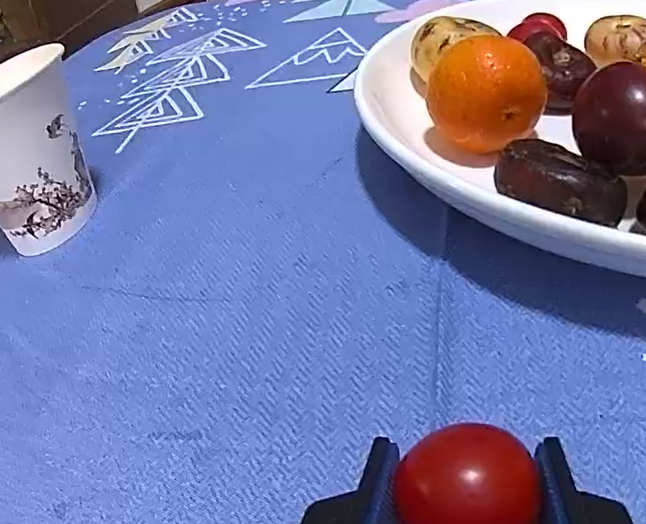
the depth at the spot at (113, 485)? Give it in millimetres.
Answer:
145 millimetres
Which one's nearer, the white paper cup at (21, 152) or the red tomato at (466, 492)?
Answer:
the red tomato
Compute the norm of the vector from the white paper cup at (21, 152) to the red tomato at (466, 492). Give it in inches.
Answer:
8.8 inches
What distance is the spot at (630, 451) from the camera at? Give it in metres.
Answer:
0.118 metres
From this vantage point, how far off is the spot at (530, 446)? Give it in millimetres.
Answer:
128 millimetres
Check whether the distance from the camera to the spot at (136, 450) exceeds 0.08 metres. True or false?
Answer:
true
